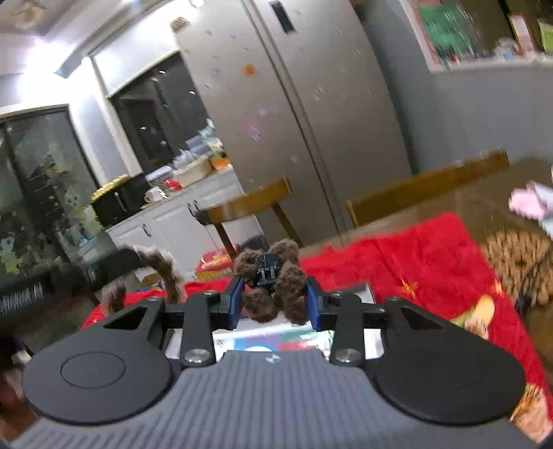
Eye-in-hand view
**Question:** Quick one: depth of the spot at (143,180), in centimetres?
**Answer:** Approx. 206.9 cm.

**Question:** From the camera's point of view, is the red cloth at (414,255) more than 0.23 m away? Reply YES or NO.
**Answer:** YES.

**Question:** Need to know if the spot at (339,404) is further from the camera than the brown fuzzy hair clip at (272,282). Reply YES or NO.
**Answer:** NO.

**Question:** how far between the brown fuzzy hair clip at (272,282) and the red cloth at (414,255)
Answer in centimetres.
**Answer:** Approx. 29.9 cm.

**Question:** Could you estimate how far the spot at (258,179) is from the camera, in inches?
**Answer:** Approx. 53.8 in.

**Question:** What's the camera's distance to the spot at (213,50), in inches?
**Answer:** Approx. 42.9 in.

